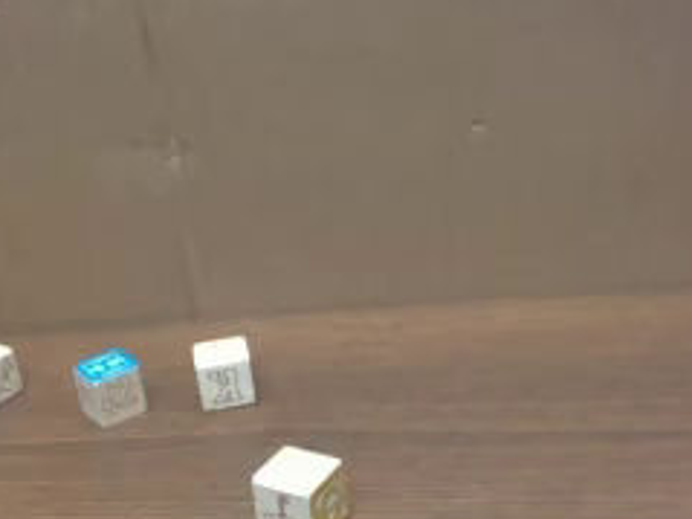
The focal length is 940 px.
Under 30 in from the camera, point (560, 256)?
Yes
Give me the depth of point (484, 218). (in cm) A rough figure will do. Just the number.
61
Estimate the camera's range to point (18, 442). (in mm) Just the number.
506
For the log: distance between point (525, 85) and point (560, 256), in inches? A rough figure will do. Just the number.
4
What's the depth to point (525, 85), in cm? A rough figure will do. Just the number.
58
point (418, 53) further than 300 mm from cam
Yes
